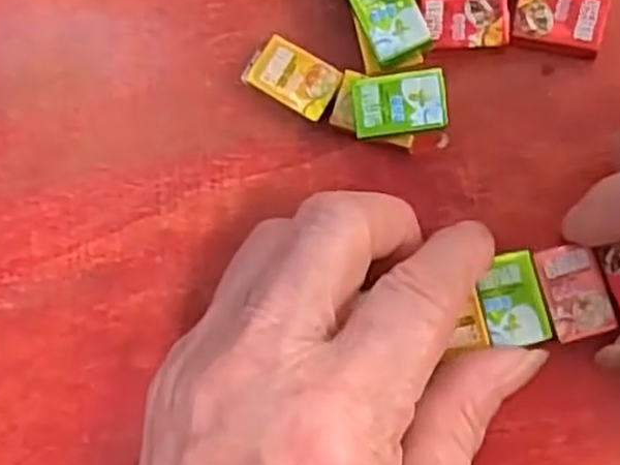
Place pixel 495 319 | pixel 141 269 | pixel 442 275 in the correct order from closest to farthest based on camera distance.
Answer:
pixel 442 275 < pixel 495 319 < pixel 141 269

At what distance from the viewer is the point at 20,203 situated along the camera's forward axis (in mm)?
250

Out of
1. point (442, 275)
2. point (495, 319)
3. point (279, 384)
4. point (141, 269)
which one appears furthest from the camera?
point (141, 269)

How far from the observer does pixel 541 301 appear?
0.211 meters

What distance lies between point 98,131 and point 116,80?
0.68 inches

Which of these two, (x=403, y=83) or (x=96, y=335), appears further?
(x=96, y=335)

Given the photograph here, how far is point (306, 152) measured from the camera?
0.233m

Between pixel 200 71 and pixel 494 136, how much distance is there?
0.091 m

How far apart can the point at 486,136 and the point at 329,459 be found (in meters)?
0.110

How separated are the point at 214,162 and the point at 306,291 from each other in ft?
0.257

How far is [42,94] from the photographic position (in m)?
0.253

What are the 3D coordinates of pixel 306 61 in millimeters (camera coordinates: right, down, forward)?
(-1, -50, 229)

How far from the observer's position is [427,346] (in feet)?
0.576

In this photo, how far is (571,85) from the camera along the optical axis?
222mm

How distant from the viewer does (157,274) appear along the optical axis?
0.239 metres

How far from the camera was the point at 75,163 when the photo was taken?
24.9 cm

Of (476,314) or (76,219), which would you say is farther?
(76,219)

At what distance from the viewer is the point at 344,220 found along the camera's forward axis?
0.182 meters

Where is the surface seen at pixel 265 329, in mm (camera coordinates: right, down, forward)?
(-10, 21, 172)

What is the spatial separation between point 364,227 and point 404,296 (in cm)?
1.9

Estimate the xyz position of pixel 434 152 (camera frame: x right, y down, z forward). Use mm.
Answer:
(36, -23, 228)

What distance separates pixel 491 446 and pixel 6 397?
0.474ft

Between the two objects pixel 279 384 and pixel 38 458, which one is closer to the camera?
pixel 279 384
